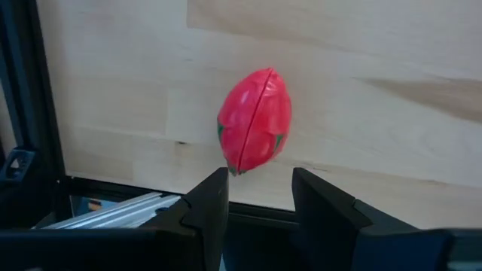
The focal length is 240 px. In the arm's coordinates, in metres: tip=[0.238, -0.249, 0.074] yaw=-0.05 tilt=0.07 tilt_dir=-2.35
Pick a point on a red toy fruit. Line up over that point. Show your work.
Red toy fruit: at (254, 112)
Where the gripper would land: (262, 141)
Gap right in the picture: about -0.005 m
Gap up in the picture: about 0.018 m
Picture right, in the arm's axes = (cos(yaw), sin(yaw)) = (cos(-0.05), sin(-0.05)) = (0.999, -0.050)
Picture up, in the arm's axes = (-sin(yaw), cos(yaw)) = (0.050, 0.999)
Move = gap right * picture right + gap up * picture up = -0.005 * (0.999, -0.050) + 0.018 * (0.050, 0.999) = (-0.004, 0.018) m
Goal = tip + move = (0.238, -0.249) + (-0.004, 0.018) = (0.234, -0.231) m
Distance to move = sqrt((-0.004)^2 + 0.018^2) = 0.018 m
Already lined up (within 0.02 m)? 0.018 < 0.02, so yes
